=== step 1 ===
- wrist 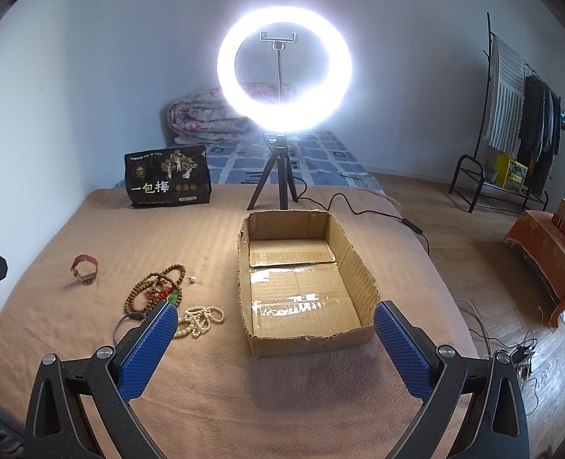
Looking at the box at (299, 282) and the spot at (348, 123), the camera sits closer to the box at (299, 282).
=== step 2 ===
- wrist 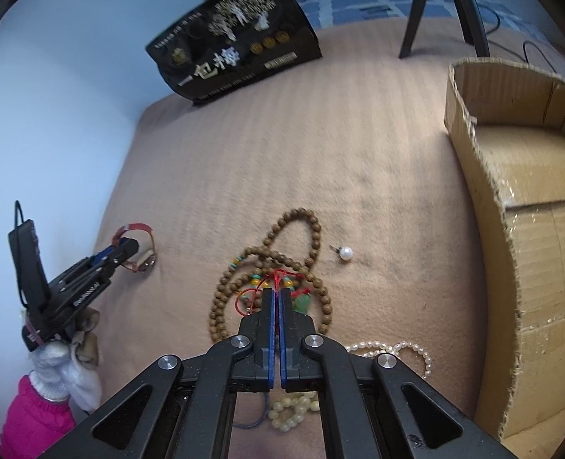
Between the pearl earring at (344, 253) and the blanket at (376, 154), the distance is 0.087 m.
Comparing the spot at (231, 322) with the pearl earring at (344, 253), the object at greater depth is the spot at (231, 322).
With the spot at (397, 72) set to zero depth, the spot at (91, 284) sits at -0.035 m.
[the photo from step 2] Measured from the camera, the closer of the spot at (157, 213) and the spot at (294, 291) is the spot at (294, 291).
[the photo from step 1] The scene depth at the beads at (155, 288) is 0.347 m.
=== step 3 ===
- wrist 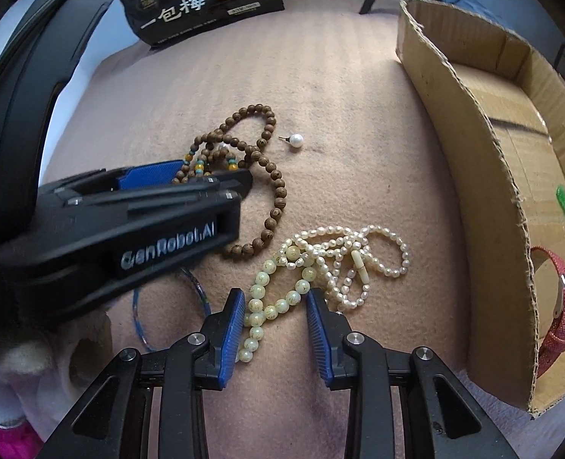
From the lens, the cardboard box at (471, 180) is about 0.084 m away.
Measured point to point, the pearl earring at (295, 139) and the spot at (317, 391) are 0.149 m apart.
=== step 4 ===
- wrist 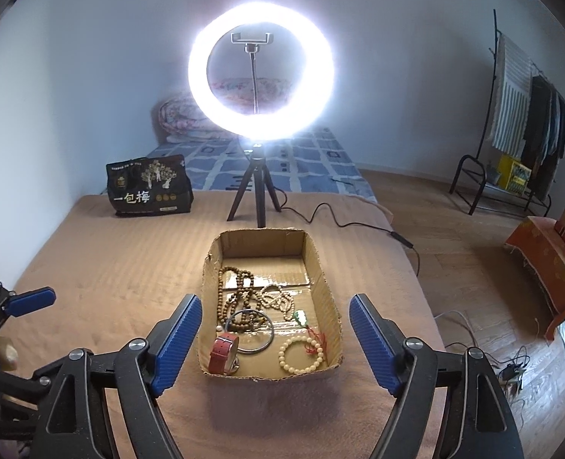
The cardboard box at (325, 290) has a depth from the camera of 0.331 m.
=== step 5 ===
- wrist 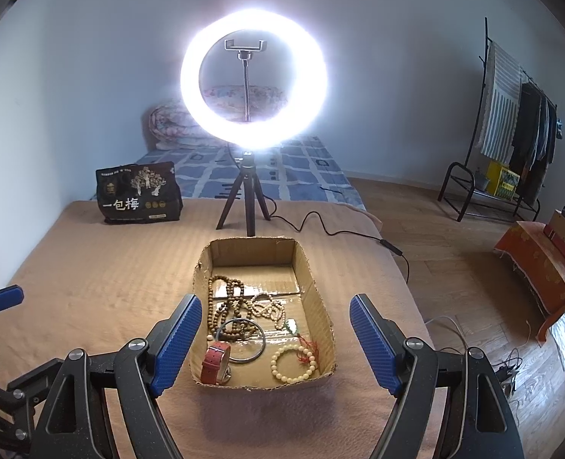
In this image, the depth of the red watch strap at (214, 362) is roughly 0.226 m.
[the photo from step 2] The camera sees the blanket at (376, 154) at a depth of 0.174 m.
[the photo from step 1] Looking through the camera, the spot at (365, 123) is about 1.583 m away.
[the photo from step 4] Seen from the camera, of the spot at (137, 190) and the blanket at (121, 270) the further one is the spot at (137, 190).
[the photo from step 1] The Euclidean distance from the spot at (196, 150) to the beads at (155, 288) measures 0.353 m.
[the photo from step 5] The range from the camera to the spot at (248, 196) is 0.467 m.
